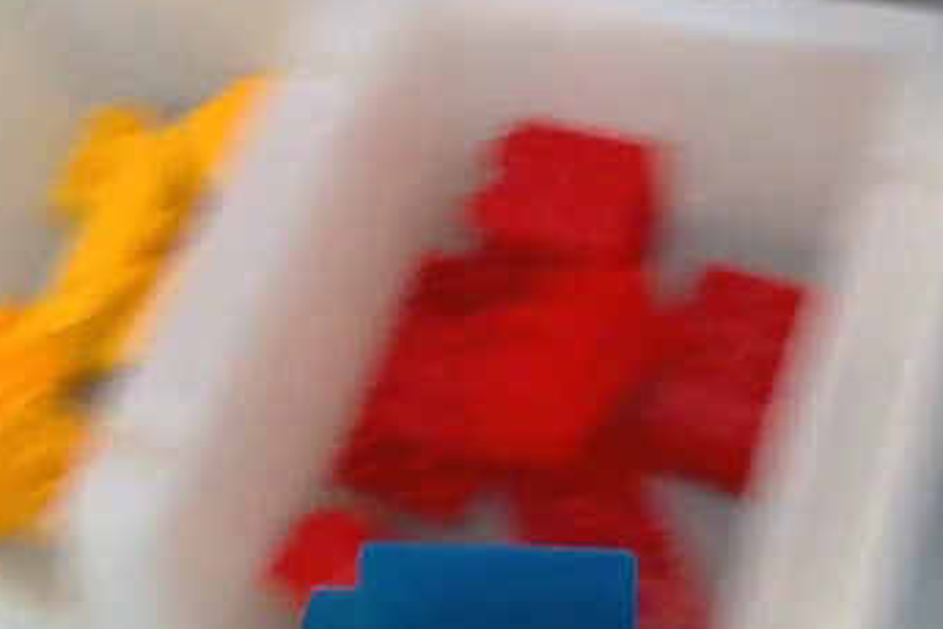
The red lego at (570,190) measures 4.0 centimeters across.
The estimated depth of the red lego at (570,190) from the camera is 25.1 centimeters.
